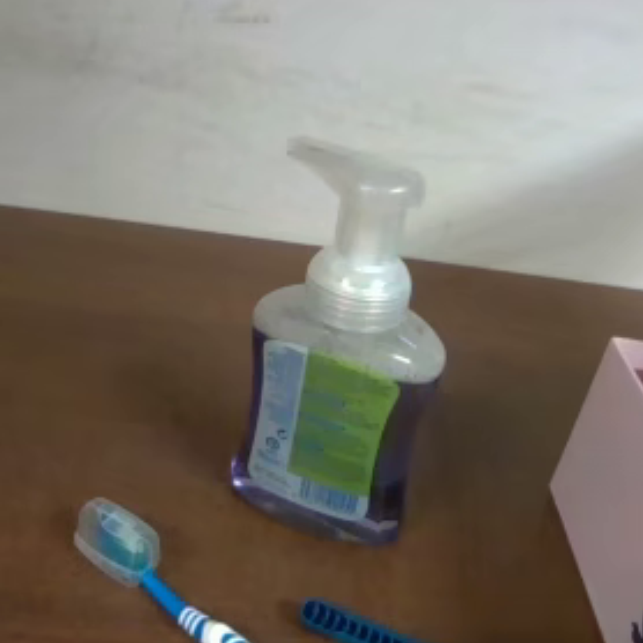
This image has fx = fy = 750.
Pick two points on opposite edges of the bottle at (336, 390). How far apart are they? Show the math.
Actual size ≈ 16.5 cm
Endpoints: (307, 529), (386, 163)
Size in the image = √((386 − 307)² + (529 − 163)²) = 374 px
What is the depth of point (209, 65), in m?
0.563
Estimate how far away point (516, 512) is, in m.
0.374
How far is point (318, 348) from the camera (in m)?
0.293
